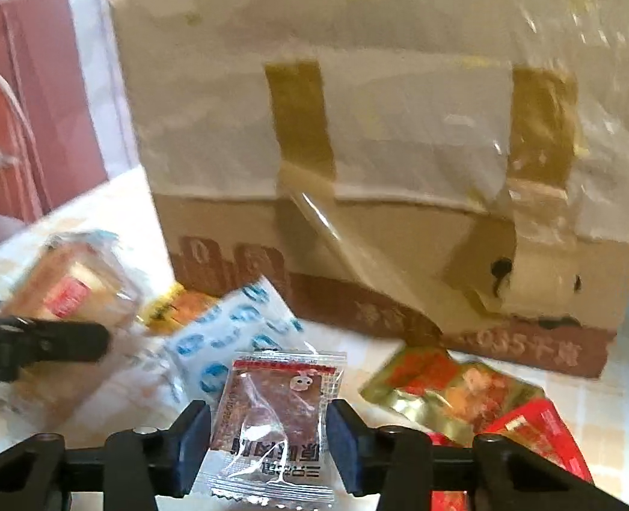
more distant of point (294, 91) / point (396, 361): point (396, 361)
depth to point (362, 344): 0.25 meters
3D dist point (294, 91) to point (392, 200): 0.07 meters
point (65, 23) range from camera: 0.51 meters
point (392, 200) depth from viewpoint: 0.21 meters
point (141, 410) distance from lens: 0.22 meters
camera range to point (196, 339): 0.22 meters
